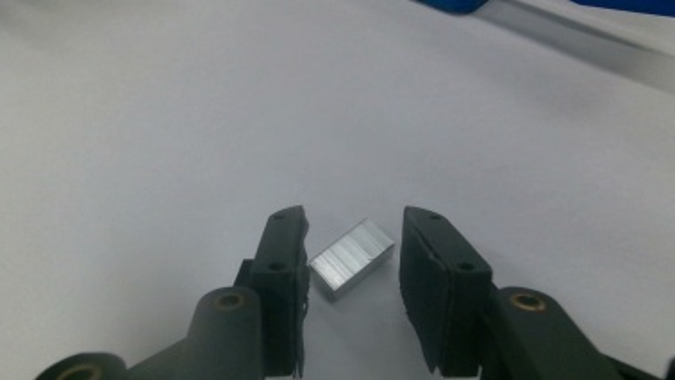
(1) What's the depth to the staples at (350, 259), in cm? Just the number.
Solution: 12
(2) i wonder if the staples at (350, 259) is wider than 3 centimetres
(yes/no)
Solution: no
